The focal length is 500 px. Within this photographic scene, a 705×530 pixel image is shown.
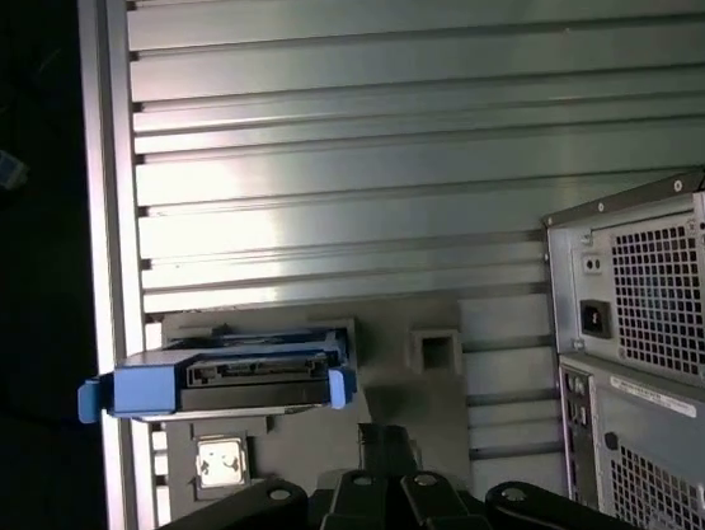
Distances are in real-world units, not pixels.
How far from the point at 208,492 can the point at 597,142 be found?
0.384 m

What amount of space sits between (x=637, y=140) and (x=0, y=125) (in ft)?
4.450

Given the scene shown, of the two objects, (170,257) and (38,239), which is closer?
(170,257)

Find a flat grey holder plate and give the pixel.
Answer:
[433,328]

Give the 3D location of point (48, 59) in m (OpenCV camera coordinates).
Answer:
(-0.743, -0.503, 1.199)

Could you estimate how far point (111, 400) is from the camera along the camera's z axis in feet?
0.710

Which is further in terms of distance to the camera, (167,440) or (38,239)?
(38,239)

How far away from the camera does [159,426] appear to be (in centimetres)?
37.2

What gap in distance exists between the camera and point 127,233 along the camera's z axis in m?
0.371

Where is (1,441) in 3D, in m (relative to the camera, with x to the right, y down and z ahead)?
(-0.825, 0.416, 1.164)

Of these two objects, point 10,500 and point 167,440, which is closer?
point 167,440

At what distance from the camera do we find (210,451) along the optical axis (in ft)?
1.141

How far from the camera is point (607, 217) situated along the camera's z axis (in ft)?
1.001

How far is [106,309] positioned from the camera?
14.52 inches

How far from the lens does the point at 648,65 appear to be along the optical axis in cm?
38.6

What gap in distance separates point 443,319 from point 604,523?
27.8 centimetres

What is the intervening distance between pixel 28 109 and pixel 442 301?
4.095ft

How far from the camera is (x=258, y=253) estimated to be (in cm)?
37.3
